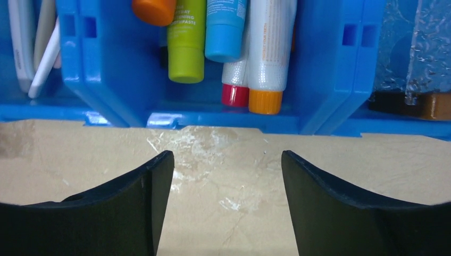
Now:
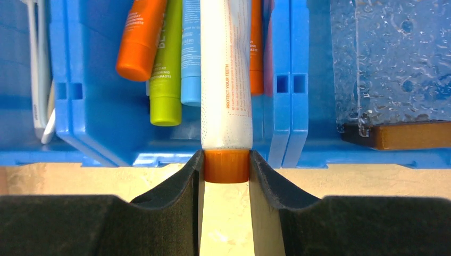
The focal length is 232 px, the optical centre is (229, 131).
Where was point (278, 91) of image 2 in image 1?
[343, 43]
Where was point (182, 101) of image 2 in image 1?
[206, 54]
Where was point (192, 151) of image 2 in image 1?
[214, 113]
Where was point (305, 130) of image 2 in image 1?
[367, 92]
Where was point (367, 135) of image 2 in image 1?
[413, 103]
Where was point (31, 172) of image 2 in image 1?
[16, 130]
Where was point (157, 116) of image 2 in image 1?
[178, 70]
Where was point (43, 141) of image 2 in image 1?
[31, 95]
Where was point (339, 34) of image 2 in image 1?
out of view
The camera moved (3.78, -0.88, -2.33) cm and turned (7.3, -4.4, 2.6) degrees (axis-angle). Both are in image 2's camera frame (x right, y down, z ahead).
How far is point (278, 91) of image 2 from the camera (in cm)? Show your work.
Same point in image 1: (343, 43)
Lens distortion: small
With the camera's turn undone = (343, 43) rotated by (-7.3, 4.4, -2.6) degrees = (357, 67)
Disparity in x = 357 − 278 = 79 px
Pixels from centre = 357 − 229 = 128 px
Depth = (focal length × move right − pixels from centre × move ahead) ÷ disparity = (232 × 3.78 − 128 × (-2.33)) ÷ 79 = (876.96 − (-298.24)) ÷ 79 = 1175.2 ÷ 79 = 14.9 cm
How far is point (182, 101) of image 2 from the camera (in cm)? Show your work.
Same point in image 1: (206, 54)
Lens distortion: small
With the camera's turn undone = (206, 54) rotated by (-7.3, 4.4, -2.6) degrees = (222, 87)
Disparity in x = 222 − 182 = 40 px
Pixels from centre = 222 − 229 = -7 px
Depth = (focal length × move right − pixels from centre × move ahead) ÷ disparity = (232 × 3.78 − (-7) × (-2.33)) ÷ 40 = (876.96 − 16.31) ÷ 40 = 860.65 ÷ 40 = 21.5 cm
